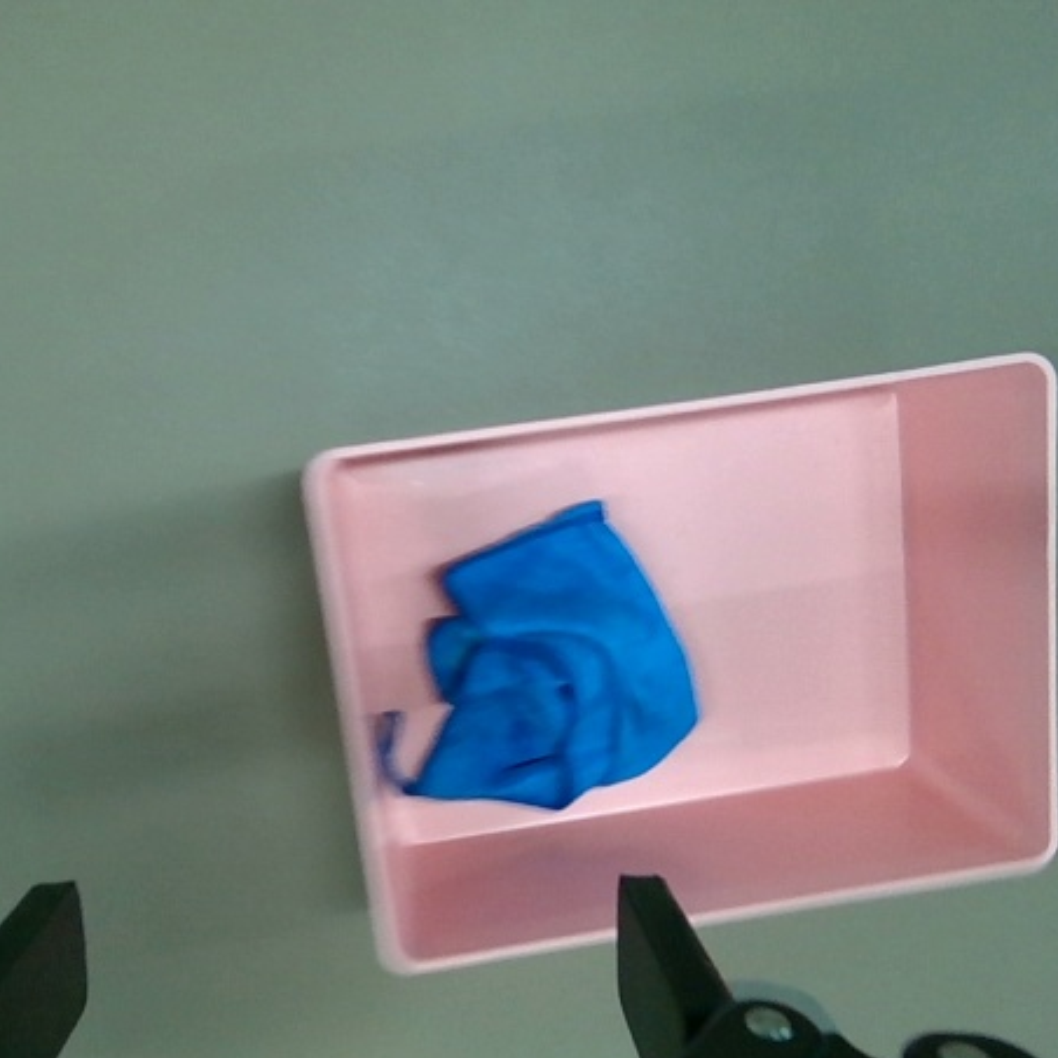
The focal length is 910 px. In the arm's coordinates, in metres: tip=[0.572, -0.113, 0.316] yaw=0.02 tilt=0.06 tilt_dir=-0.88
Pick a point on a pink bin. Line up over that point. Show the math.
Pink bin: at (843, 539)
Where the gripper would land: (359, 576)
Error right in the picture: about 0.265 m
Error up in the picture: about 0.016 m
Picture right, in the arm's axes = (cos(yaw), sin(yaw)) = (cos(0.02), sin(0.02)) = (1.000, 0.020)
Picture up, in the arm's axes = (-sin(yaw), cos(yaw)) = (-0.020, 1.000)
Move = error right * picture right + error up * picture up = 0.265 * (1.000, 0.020) + 0.016 * (-0.020, 1.000) = (0.265, 0.021) m
New position = tip + move = (0.572, -0.113) + (0.265, 0.021) = (0.837, -0.092) m
Length of the move = sqrt(0.265^2 + 0.021^2) = 0.266 m
Already lined up (within 0.02 m)? 0.266 >= 0.02, so no
